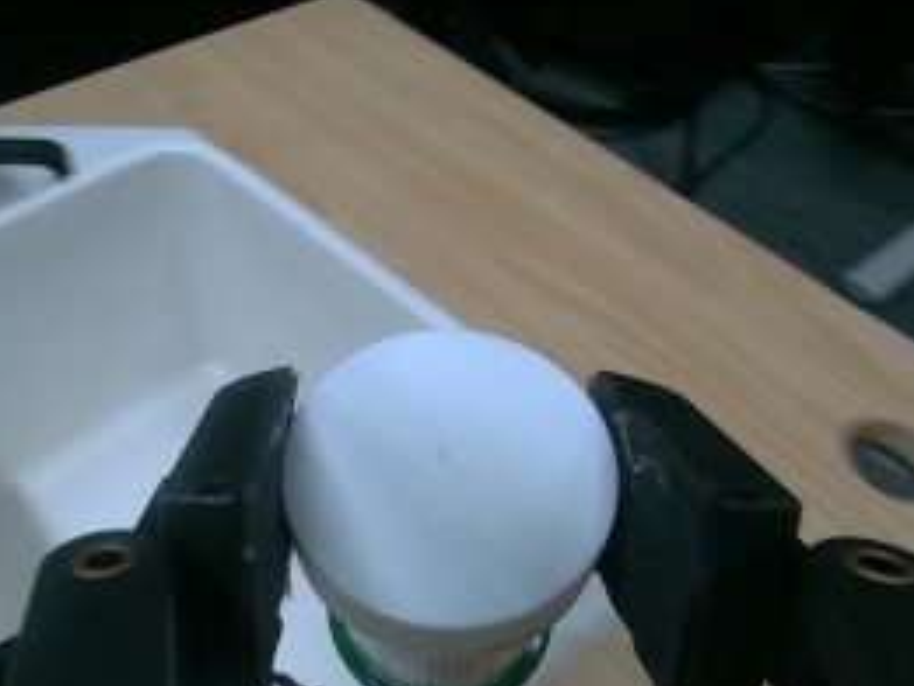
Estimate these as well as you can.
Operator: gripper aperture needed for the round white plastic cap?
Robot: Probably around 1.5 in.
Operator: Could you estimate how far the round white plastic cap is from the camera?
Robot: It's about 3.2 in away.
